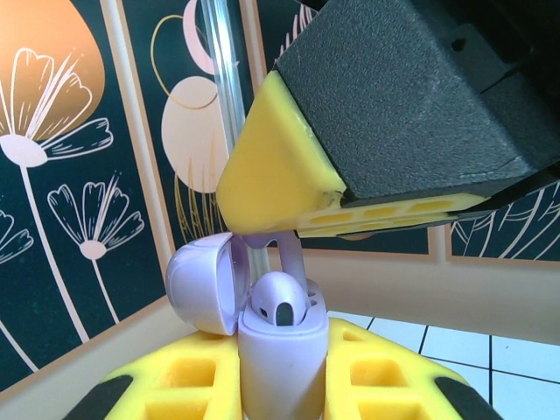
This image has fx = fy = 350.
Measure how far the point at (184, 101) and the point at (45, 112) are from each other.
1) 27 centimetres
2) 52 centimetres
=> 1) 27 centimetres
Work out how far the point at (400, 148) is from the camera's viewpoint.
1) 1 centimetre
2) 7 centimetres
3) 3 centimetres
4) 2 centimetres
=> 2) 7 centimetres
Let me know the depth of the point at (490, 55).
1) 4 centimetres
2) 7 centimetres
=> 2) 7 centimetres
